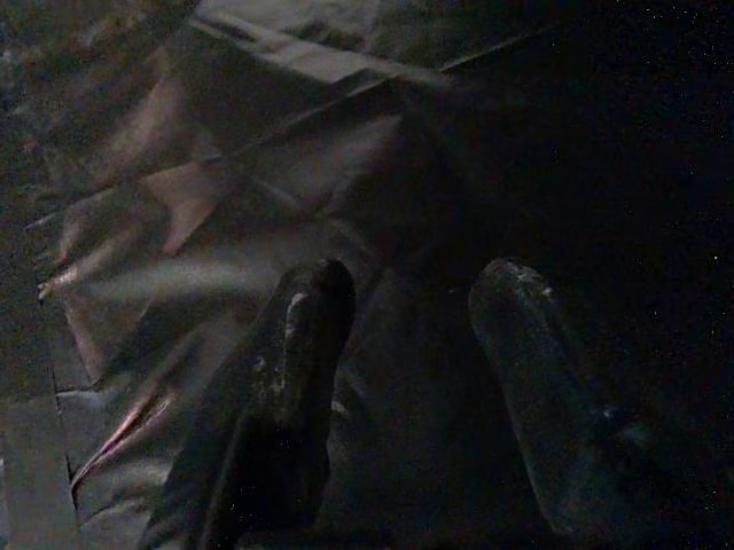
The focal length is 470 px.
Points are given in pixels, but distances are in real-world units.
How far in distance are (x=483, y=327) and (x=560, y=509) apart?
0.124 ft

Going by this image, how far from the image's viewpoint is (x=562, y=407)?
6.5cm

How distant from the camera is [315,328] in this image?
70mm

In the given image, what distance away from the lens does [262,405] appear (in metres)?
0.059

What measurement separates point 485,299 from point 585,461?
0.131 ft

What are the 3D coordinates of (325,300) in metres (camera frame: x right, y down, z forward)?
(-0.008, 0.004, 0.078)

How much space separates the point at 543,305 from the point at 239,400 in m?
0.048

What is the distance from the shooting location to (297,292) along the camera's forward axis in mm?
77

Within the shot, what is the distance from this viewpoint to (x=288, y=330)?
2.68 inches

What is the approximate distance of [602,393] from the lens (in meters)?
0.060

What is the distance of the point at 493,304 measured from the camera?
0.300 ft

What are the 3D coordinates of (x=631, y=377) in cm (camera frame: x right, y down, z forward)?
(3.5, 1.3, 6.2)

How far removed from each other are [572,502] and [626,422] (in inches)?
0.62

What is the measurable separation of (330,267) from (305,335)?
0.025 m

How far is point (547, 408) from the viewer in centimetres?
6.9

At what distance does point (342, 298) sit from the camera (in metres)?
0.088

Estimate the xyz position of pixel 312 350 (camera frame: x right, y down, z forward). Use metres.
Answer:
(-0.008, 0.011, 0.067)
